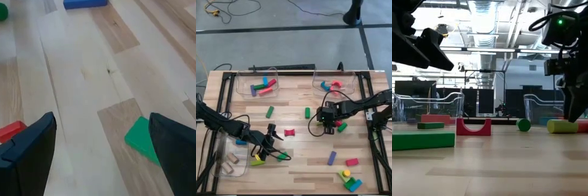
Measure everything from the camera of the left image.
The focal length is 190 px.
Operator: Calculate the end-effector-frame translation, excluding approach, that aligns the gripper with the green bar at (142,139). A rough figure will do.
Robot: 0.04 m to the right, 0.05 m down
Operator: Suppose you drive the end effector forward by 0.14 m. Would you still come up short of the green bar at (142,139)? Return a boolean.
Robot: False
